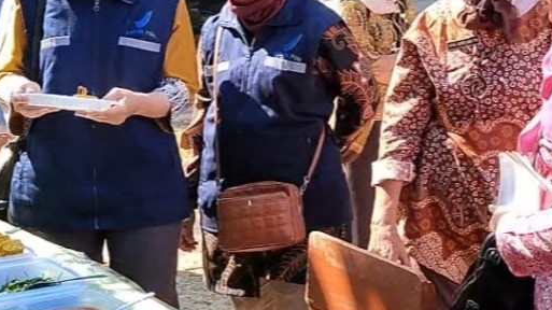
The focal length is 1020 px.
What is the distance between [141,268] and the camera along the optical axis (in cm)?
287

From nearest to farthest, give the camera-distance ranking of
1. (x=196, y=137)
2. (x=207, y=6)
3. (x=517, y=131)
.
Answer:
(x=517, y=131)
(x=196, y=137)
(x=207, y=6)

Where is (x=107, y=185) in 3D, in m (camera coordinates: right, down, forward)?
(-0.45, 0.08, 2.79)

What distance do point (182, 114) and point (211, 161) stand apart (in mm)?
237

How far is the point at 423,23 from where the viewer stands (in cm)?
262

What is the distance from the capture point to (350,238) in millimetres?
3400

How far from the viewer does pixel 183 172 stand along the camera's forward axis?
2.97 metres

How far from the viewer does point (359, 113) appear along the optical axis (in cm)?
307

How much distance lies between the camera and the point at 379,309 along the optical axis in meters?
2.23

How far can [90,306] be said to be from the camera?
2267 millimetres

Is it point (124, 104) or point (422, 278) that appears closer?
point (422, 278)

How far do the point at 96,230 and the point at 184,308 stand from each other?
201 cm

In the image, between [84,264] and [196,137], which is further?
[196,137]

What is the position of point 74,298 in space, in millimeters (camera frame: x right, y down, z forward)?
(-440, 313, 2295)

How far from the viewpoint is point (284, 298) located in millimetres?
3027

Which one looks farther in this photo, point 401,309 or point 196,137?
point 196,137

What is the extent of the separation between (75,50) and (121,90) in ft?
0.77

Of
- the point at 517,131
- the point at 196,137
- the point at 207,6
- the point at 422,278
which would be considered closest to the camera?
the point at 422,278

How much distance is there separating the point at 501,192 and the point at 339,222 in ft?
4.24

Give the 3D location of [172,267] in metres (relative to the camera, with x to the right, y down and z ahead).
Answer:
(-0.29, 0.32, 2.92)

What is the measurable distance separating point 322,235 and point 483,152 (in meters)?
0.49

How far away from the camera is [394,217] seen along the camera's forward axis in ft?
8.58

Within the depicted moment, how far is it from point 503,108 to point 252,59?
79 cm
